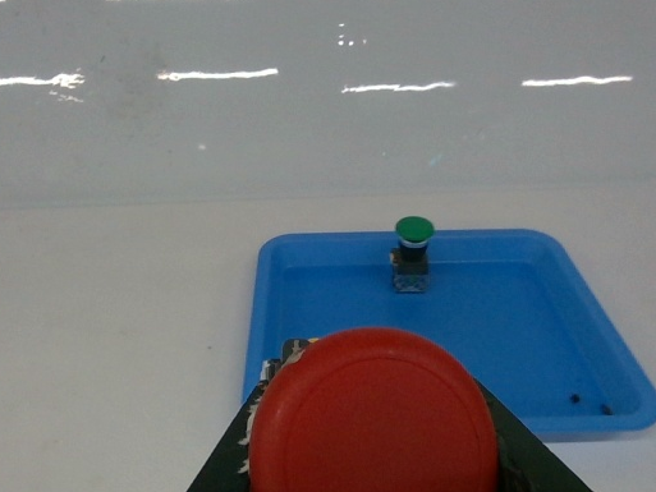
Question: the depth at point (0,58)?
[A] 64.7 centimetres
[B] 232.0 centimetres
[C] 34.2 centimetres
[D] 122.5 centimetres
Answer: A

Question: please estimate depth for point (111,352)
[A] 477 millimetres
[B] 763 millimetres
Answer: A

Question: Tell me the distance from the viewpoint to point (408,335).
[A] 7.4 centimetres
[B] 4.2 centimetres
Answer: A

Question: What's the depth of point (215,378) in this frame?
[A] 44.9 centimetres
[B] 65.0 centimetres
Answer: A

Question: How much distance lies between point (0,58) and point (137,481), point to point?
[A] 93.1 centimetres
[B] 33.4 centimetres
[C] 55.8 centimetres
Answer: C

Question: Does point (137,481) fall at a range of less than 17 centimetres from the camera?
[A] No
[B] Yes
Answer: A

